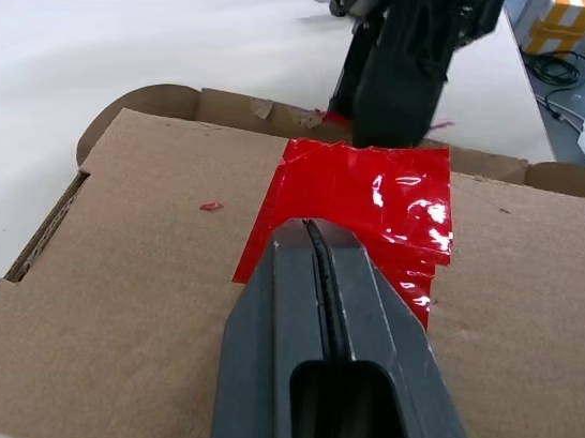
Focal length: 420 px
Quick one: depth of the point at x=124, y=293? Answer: 10.0 centimetres.
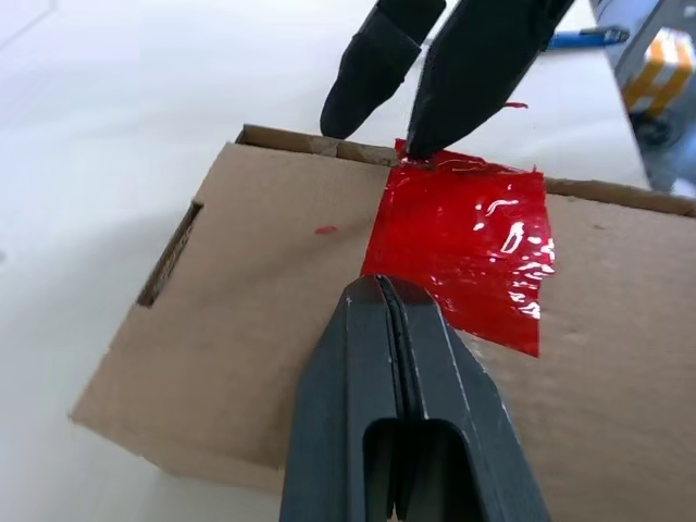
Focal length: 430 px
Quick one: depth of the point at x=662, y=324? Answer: 9.9 centimetres.
